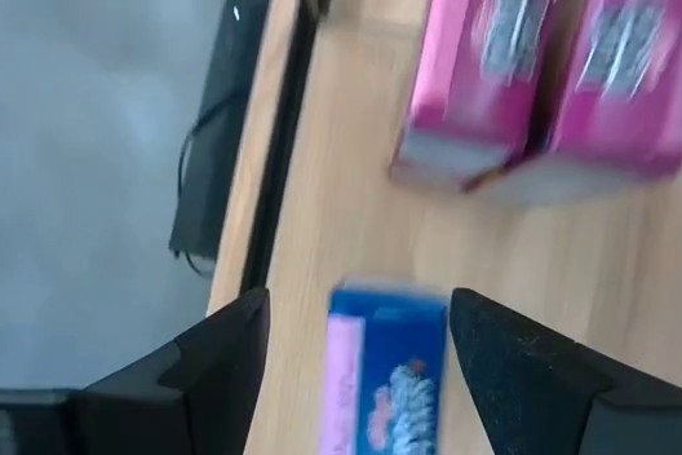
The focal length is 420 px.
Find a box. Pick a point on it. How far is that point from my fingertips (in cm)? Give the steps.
Where the fingertips would meet: at (367, 309), depth ≈ 11.0 cm
Box: at (386, 321), depth ≈ 13.3 cm
Forward = object depth - fingertip depth = 13.3 - 11.0 = 2.3 cm
Right of the fingertips ≈ 0.8 cm
Down from the fingertips ≈ 0.8 cm
Straight-line distance = √(forward² + right² + down²) = √(2.3² + 0.8² + 0.8²) = 2.6 cm
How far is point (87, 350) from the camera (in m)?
1.216
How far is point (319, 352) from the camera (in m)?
0.259
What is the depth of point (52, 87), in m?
1.248
